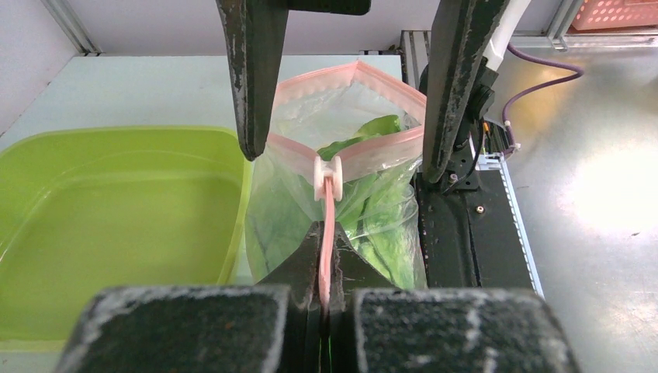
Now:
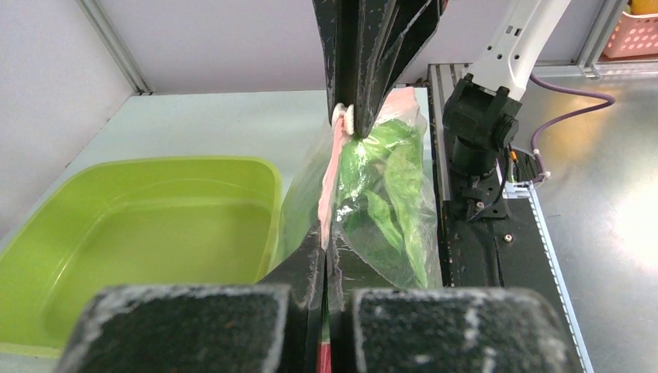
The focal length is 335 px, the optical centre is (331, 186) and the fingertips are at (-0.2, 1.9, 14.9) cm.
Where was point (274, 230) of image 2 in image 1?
[244, 205]
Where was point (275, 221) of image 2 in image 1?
[246, 196]
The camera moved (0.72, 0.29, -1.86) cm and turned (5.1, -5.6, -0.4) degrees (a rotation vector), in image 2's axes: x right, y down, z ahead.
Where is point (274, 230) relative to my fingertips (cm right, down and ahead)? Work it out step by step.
In image 1: (244, 205)
Lens distortion: small
Corrected for the turn = (244, 205) rotated by (-5.1, 5.6, 0.4) degrees = (277, 234)
Disparity in y = 234 - 230 = 4 px, too small to triangulate
Depth by eye ≈ 39.9 cm
Right of the camera = (x - centre x) * depth / focal length = (274 - 331) * 39.9 / 335 = -6.8 cm
Down from the camera = (y - centre y) * depth / focal length = (230 - 186) * 39.9 / 335 = 5.2 cm
Offset = (right, down, depth) - fingertips = (-6.8, 5.2, 39.9) - (-0.2, 1.9, 14.9) = (-6.6, 3.3, 25.0) cm
If I closed now, would that point be between the fingertips? no
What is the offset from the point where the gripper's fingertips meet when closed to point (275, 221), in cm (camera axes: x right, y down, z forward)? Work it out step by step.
In image 1: (246, 196)
Lens distortion: small
Corrected for the turn = (246, 196) rotated by (-5.1, 5.6, 0.4) degrees = (280, 225)
Disparity in x = 280 - 275 = 5 px, too small to triangulate
Depth by eye ≈ 40.5 cm
Right of the camera = (x - centre x) * depth / focal length = (275 - 331) * 40.5 / 335 = -6.8 cm
Down from the camera = (y - centre y) * depth / focal length = (221 - 186) * 40.5 / 335 = 4.2 cm
Offset = (right, down, depth) - fingertips = (-6.8, 4.2, 40.5) - (-0.2, 1.9, 14.9) = (-6.6, 2.3, 25.6) cm
If I closed now, would that point be between the fingertips? no
